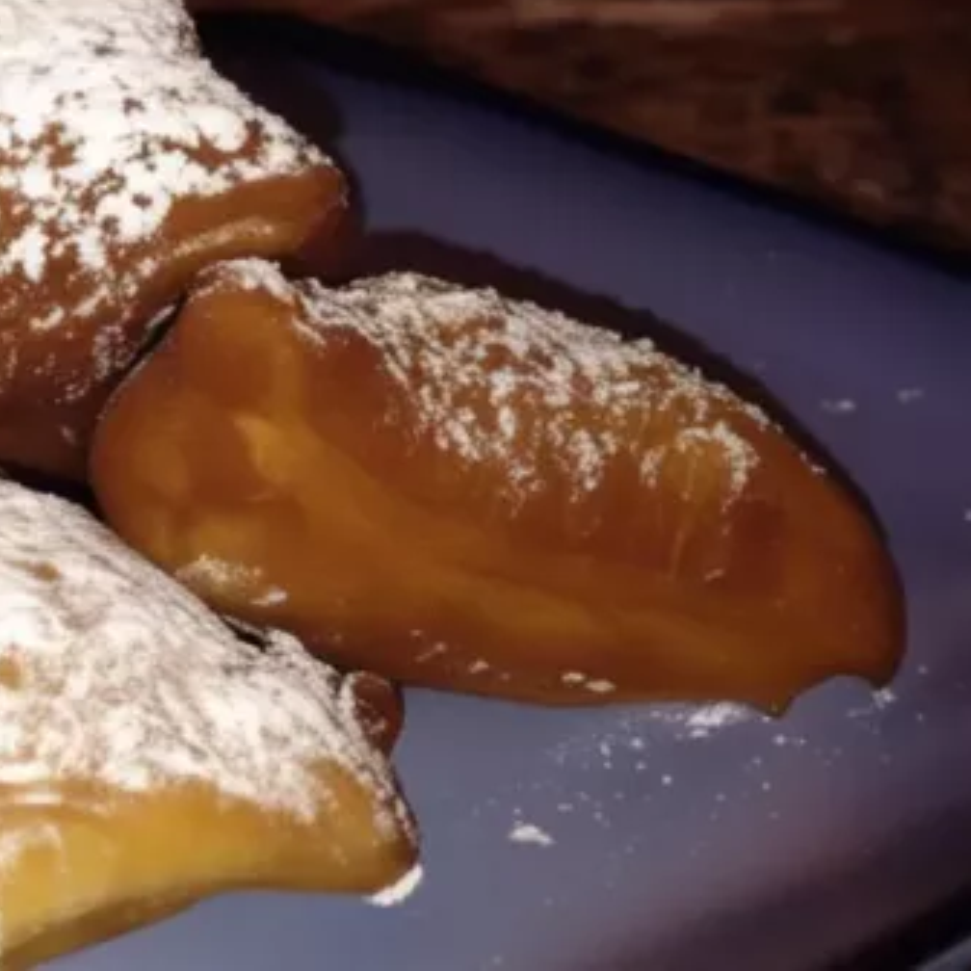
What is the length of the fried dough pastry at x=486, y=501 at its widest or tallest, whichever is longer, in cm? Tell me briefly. 8.8 cm, roughly.
